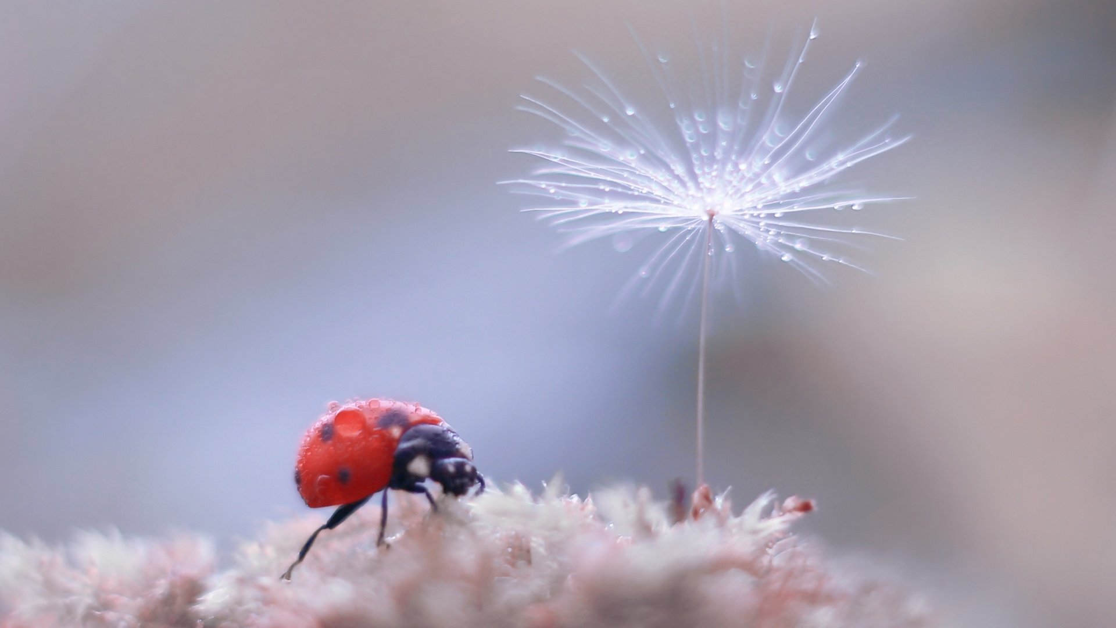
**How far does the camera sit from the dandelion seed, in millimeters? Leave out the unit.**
35

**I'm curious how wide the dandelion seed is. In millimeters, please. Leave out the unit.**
16

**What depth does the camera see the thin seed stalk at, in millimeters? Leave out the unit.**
30

